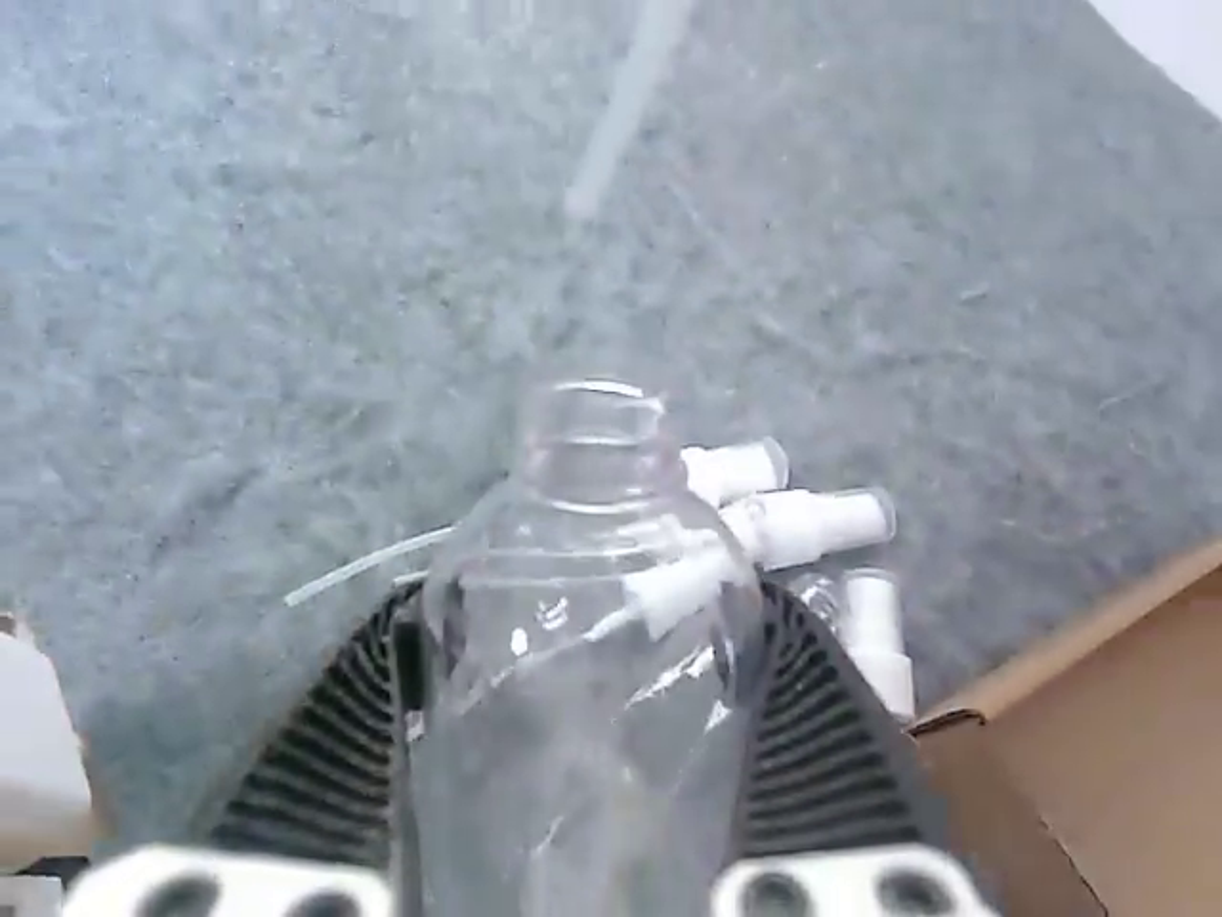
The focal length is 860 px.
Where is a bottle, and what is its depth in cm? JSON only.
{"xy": [579, 749], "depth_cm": 12.0}
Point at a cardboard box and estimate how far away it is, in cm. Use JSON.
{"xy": [1075, 763], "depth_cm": 24.2}
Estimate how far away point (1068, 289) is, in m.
0.322
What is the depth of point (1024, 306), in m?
0.316
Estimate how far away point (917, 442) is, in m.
0.286
